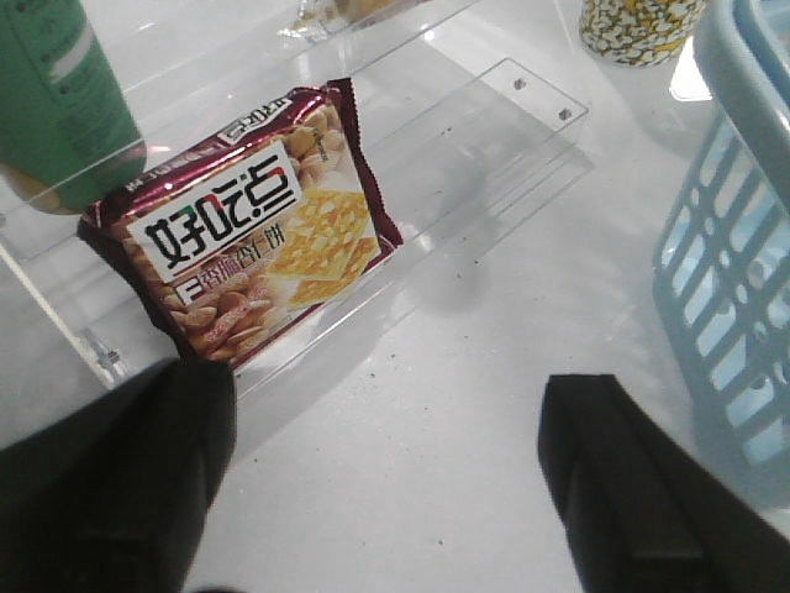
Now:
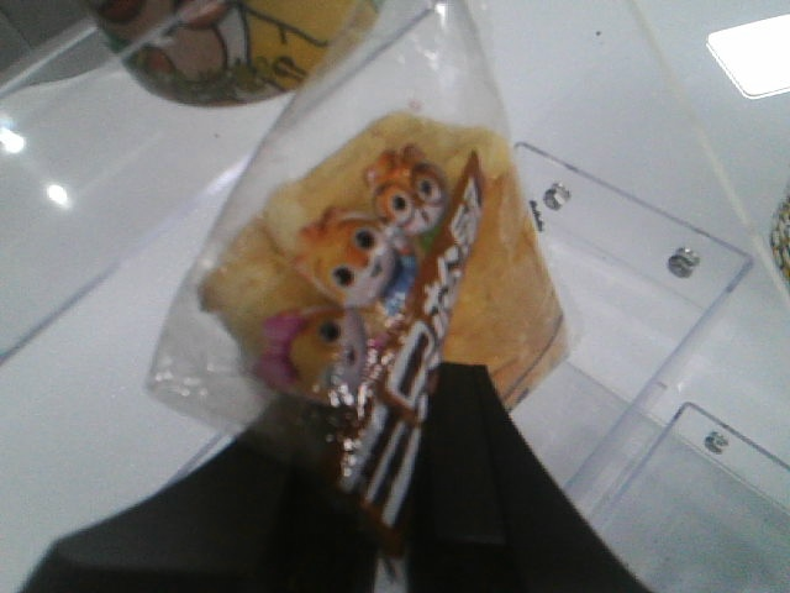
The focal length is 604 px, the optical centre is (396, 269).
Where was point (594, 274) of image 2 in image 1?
[479, 24]
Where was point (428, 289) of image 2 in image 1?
out of view
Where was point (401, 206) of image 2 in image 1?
out of view
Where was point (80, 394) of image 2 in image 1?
[149, 47]
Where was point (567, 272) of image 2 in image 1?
[464, 22]
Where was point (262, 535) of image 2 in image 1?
on the gripper
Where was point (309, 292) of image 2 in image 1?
out of view
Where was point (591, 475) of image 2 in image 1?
[455, 107]
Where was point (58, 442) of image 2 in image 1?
[136, 68]
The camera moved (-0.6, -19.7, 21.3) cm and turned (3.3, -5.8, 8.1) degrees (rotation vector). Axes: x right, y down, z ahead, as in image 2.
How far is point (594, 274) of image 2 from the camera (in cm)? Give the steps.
In image 1: (479, 24)
Lens distortion: small
Corrected for the turn = (479, 24) rotated by (-3.3, 5.8, -8.1) degrees = (507, 47)
Disparity in y = 47 - 274 = -227 px
Pixels from centre = 47 - 269 = -222 px
Depth = (focal length * move down - pixels from centre * move ahead) / disparity = (604 * (-19.7) - (-222) * 21.3) / (-227) = (-11898.8 - (-4728.6)) / (-227) = -7170.2 / (-227) = 31.6 cm
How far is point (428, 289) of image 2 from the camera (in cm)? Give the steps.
In image 1: out of view, so can't triangulate
Depth by eye ~ 9.5 cm
